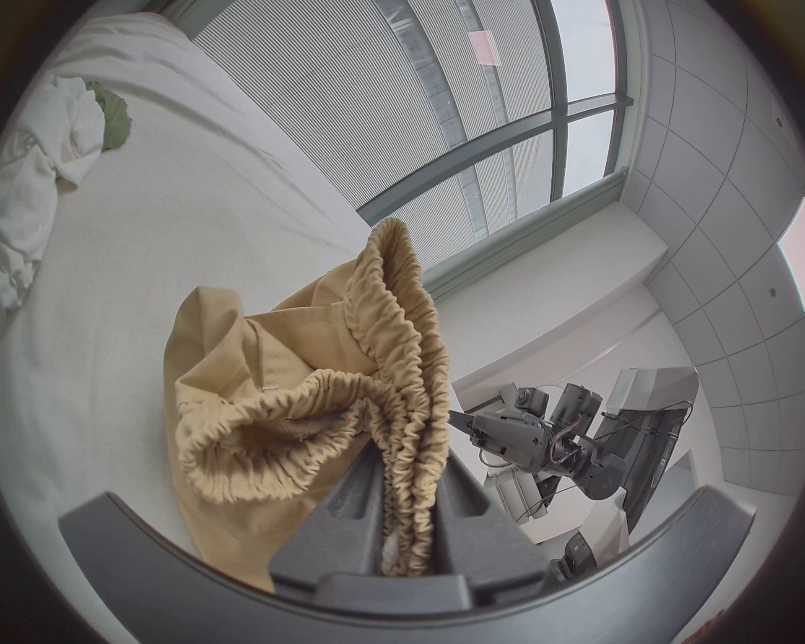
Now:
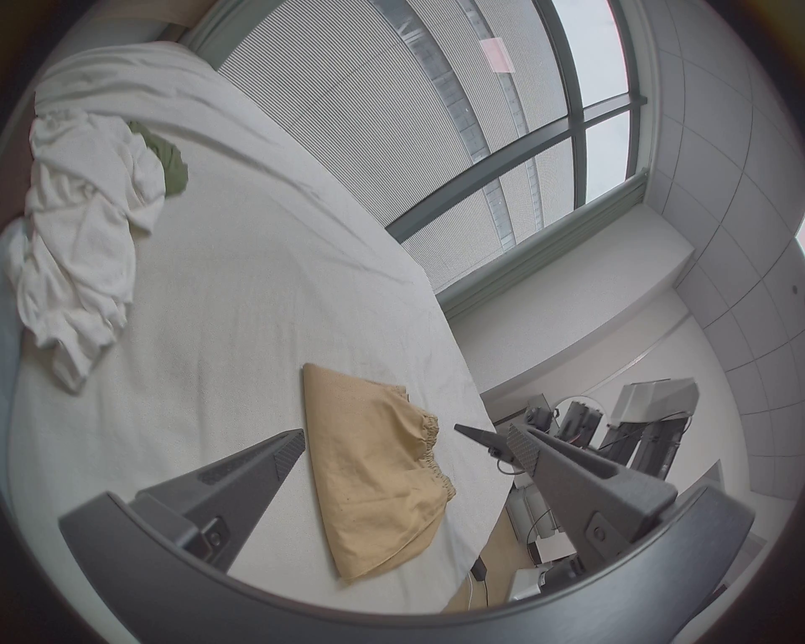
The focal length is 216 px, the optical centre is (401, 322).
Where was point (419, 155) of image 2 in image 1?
[394, 137]
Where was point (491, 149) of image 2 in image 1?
[469, 137]
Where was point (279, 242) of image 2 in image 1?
[224, 204]
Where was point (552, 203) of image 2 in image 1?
[528, 195]
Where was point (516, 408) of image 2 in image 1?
[487, 397]
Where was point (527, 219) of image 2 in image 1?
[501, 209]
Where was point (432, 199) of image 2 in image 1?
[405, 183]
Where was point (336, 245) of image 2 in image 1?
[293, 216]
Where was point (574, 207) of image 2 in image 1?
[550, 200]
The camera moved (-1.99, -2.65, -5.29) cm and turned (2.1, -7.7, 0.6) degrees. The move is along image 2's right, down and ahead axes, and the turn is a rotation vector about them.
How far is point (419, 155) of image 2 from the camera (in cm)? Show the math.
In image 1: (394, 137)
Lens distortion: too large to triangulate
Depth by eye ~ 106.7 cm
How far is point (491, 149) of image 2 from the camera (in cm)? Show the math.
In image 1: (469, 137)
Lens distortion: too large to triangulate
Depth by eye ~ 110.4 cm
